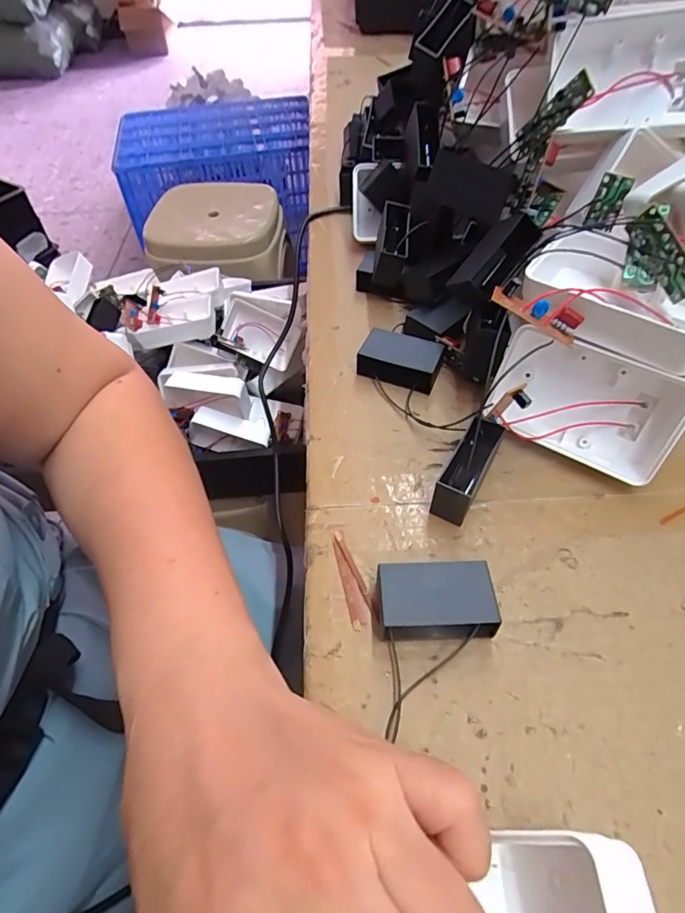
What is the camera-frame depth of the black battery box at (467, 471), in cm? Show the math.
Edge pixels: (489, 419), (441, 519)
Physical span across the view ≈ 5.7 cm
Apparent span = √((489 − 441)² + (519 − 419)²) = 111 px
Focal length ≈ 480 px
Depth = focal length × physical span / apparent span = 480 × 5.7 / 111 = 24.6 cm
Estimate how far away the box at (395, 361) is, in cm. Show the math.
Edge pixels: (359, 348), (438, 371)
Physical span across the view ≈ 5.2 cm
Apparent span = √((438 − 359)² + (371 − 348)²) = 82 px
Depth = focal length × physical span / apparent span = 480 × 5.2 / 82 = 30.4 cm
